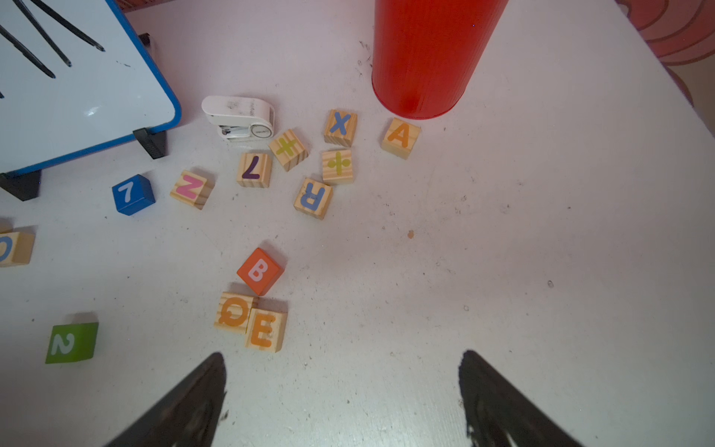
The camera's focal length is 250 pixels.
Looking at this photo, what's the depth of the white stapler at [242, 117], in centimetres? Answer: 25
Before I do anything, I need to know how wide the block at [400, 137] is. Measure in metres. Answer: 0.03
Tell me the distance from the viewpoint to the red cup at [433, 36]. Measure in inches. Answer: 8
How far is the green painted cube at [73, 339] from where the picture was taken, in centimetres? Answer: 23
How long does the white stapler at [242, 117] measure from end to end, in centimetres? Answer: 6
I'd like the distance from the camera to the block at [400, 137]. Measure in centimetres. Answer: 26
